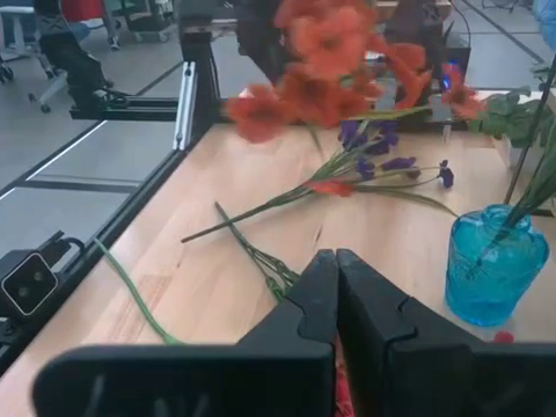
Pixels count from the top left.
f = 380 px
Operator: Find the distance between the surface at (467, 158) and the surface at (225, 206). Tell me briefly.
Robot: That's roughly 34.0 centimeters.
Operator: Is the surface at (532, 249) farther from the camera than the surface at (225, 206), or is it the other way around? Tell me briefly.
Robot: The surface at (225, 206), it's more distant.
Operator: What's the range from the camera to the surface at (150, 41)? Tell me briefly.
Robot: That's 421.3 centimeters.
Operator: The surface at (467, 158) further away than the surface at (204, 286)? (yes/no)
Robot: yes
